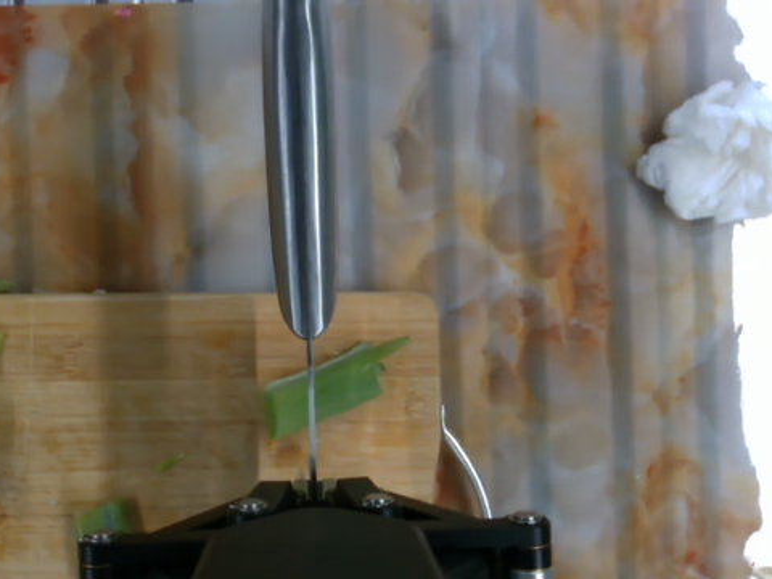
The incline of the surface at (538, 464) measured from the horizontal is 0°.
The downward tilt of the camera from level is 85°.
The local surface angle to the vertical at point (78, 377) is 89°.
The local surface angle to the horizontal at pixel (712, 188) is 29°.
